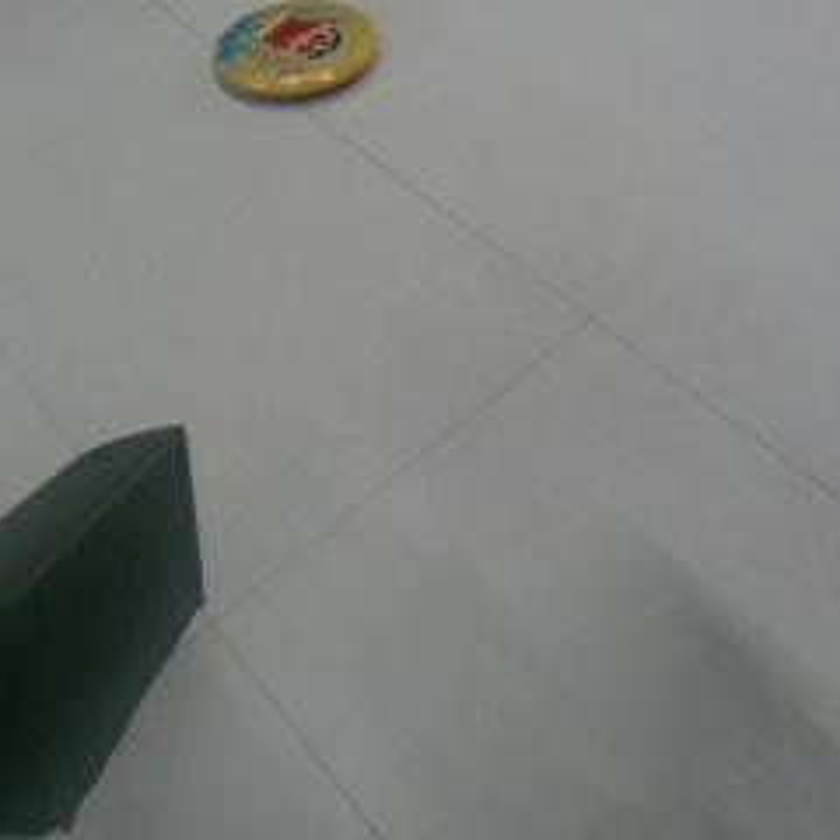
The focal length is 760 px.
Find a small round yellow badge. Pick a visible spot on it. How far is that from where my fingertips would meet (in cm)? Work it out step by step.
Where the fingertips would meet: at (520, 463), depth ~ 11.2 cm
Small round yellow badge: at (299, 47), depth ~ 19.7 cm
Forward = object depth - fingertip depth = 19.7 - 11.2 = 8.5 cm
Right of the fingertips ~ -5.1 cm
Down from the fingertips ~ -10.3 cm
Total distance = sqrt(forward**2 + right**2 + down**2) = sqrt(8.5**2 + (-5.1)**2 + (-10.3)**2) = 14.3 cm
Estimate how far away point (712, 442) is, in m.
0.14
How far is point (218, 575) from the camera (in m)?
0.13
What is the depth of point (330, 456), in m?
0.14
